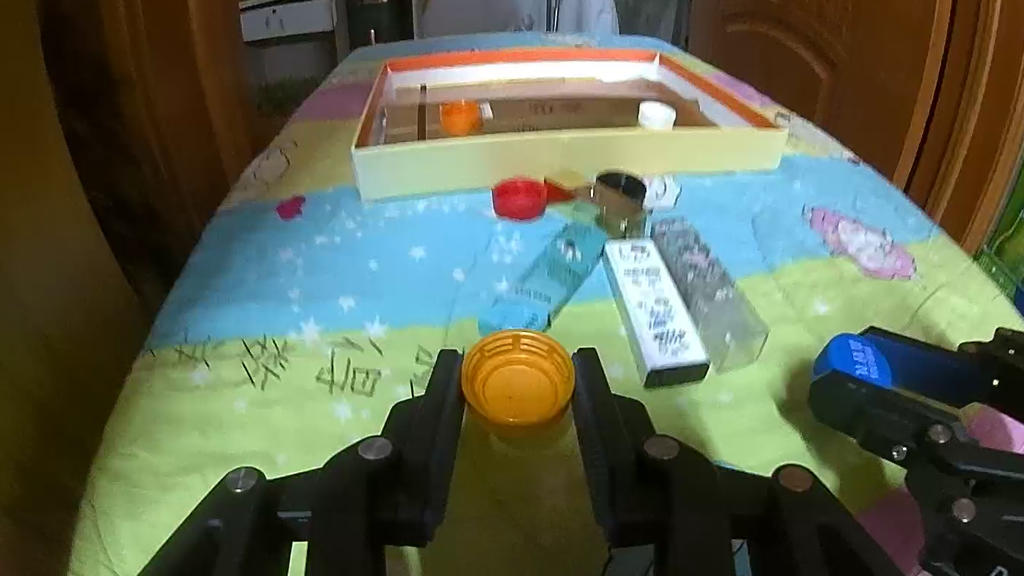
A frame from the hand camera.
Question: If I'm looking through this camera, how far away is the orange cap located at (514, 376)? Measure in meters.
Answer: 0.108 meters

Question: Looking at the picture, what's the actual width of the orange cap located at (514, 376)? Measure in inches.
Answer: 1.1 inches

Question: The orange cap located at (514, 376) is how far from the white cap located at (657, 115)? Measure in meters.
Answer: 0.284 meters

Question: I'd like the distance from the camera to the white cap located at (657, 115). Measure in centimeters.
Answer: 33.3 centimeters

